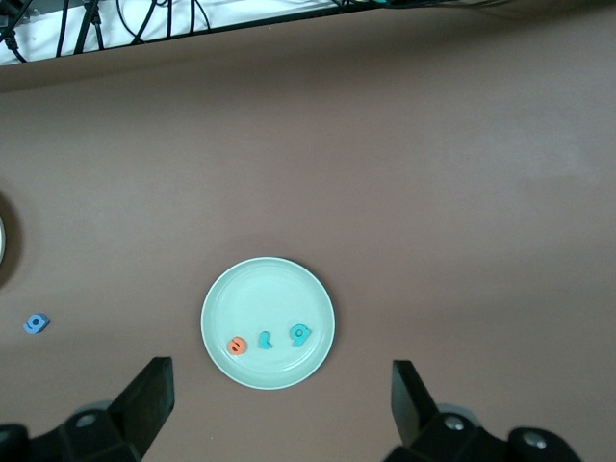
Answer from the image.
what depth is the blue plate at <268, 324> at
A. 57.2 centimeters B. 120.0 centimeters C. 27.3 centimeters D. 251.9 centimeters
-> A
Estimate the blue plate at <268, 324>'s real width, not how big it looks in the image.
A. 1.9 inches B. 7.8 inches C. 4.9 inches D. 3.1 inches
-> B
